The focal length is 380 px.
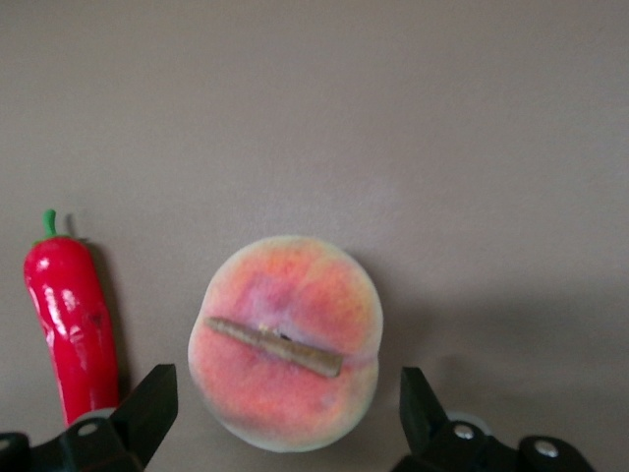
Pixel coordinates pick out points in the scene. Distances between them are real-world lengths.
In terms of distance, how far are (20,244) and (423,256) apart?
238 mm

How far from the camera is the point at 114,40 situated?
9.24 inches

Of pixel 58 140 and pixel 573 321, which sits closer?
pixel 573 321

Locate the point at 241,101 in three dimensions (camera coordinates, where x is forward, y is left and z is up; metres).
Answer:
(0.212, 0.042, 0.076)

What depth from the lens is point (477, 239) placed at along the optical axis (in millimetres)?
180

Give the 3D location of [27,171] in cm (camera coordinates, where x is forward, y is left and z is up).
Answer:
(23.7, 18.2, 4.1)

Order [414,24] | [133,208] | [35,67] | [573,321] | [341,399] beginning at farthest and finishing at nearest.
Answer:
[35,67], [133,208], [414,24], [573,321], [341,399]

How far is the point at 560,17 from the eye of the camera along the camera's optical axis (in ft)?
0.597

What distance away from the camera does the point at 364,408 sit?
13.4 cm

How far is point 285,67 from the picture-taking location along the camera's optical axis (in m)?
0.209

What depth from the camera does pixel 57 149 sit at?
0.234 metres

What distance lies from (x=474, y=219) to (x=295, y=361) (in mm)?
110

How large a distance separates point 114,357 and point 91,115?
146 millimetres

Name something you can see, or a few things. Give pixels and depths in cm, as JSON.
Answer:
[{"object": "chili", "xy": [72, 315], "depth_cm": 18.8}]

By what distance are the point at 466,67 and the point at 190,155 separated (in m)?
0.154

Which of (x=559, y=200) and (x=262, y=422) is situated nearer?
(x=262, y=422)

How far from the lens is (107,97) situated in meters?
0.231

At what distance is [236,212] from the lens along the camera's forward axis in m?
0.206
